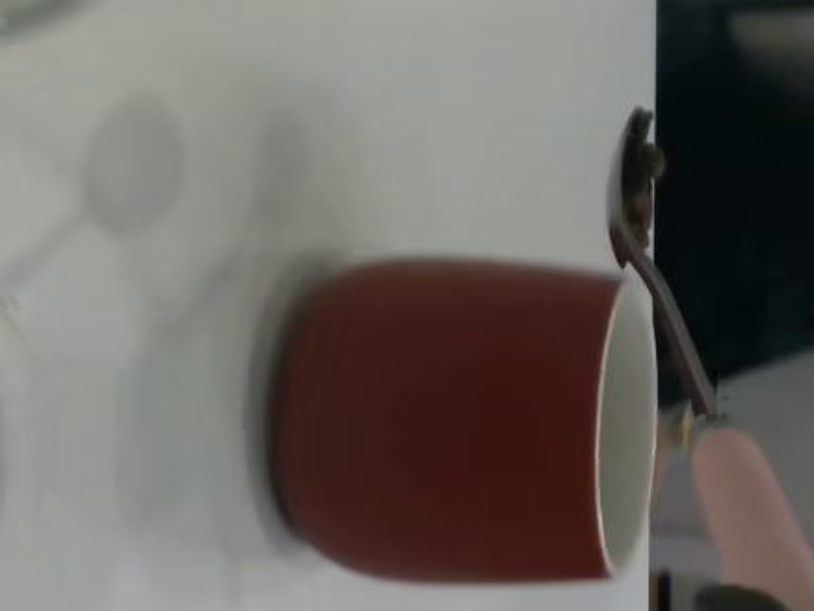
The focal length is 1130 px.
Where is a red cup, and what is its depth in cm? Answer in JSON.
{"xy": [465, 407], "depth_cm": 26.4}
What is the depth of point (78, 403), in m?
0.23
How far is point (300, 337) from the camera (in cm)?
28.7
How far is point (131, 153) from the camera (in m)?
0.24
